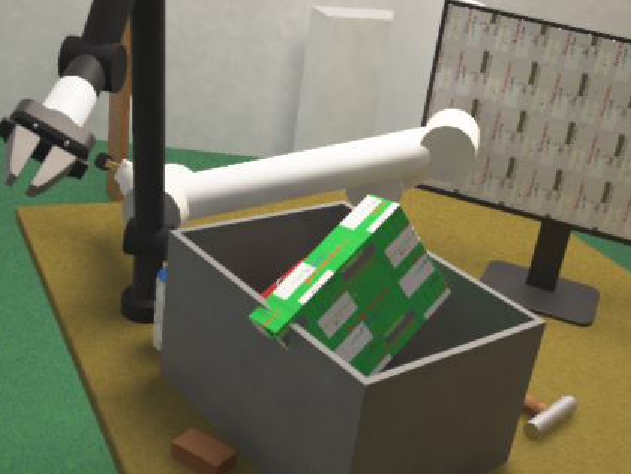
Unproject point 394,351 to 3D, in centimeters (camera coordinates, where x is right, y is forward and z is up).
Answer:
(10.0, 111.6, -14.4)

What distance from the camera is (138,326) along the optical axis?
1383 millimetres

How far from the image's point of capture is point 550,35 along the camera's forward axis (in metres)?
1.50

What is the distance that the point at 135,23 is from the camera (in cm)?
115.6

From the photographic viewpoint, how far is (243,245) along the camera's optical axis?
4.158 feet

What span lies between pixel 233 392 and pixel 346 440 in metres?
0.22

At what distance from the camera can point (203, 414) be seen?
120.0cm

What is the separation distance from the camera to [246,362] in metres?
1.09

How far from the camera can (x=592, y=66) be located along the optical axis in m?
1.49

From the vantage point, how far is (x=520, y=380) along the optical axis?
1116 mm

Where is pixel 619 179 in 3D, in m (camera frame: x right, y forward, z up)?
(0.529, 1.533, 0.101)

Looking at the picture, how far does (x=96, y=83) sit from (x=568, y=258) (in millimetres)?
1138

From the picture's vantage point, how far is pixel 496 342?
104.3 centimetres

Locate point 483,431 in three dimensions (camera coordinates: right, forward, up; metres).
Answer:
(0.211, 1.110, -0.244)

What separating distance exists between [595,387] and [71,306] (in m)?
0.83
